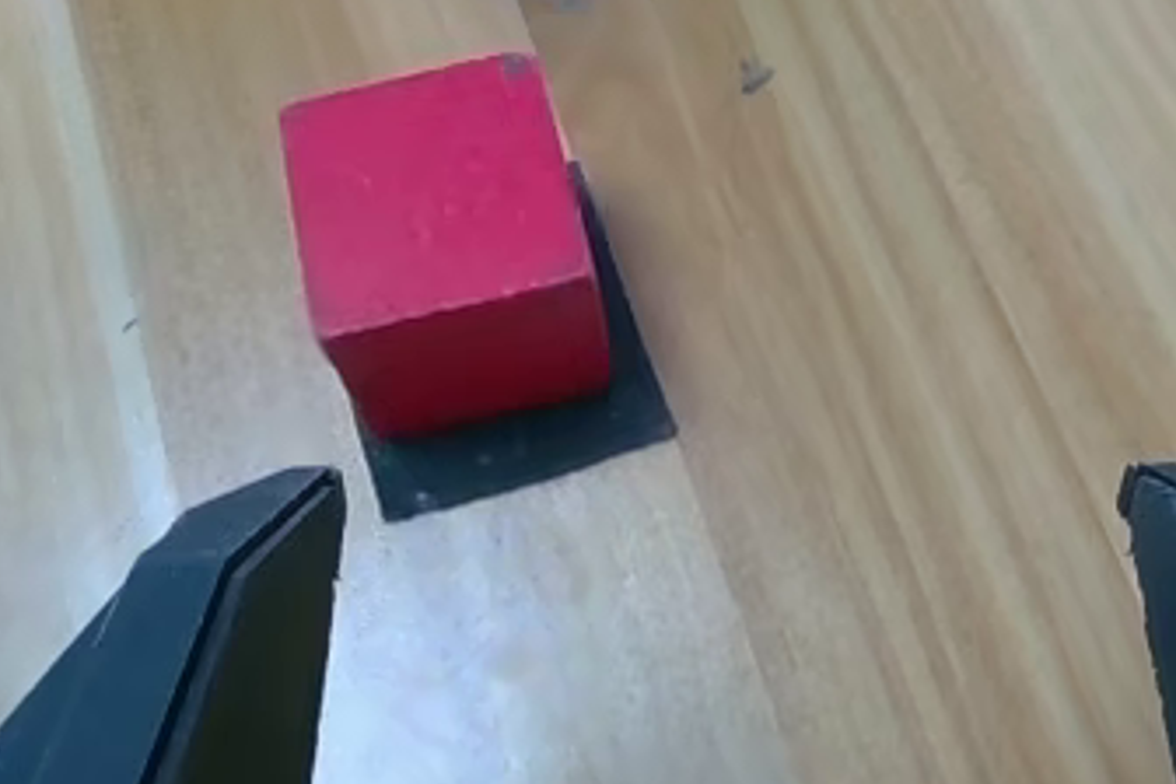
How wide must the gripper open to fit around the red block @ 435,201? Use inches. Approximately 1.6 inches.
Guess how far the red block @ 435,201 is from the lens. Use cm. It's roughly 20.5 centimeters from the lens.
